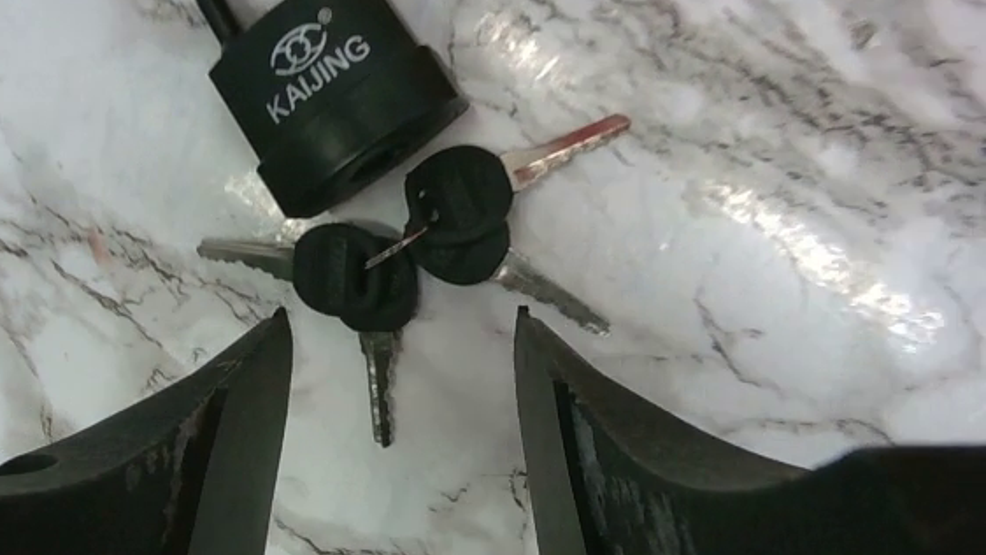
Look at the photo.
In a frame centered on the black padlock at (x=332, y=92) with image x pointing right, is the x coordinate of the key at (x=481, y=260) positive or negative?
positive
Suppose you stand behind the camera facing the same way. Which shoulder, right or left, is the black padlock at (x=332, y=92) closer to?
left
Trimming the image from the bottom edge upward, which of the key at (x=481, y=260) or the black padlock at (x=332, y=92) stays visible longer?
the black padlock
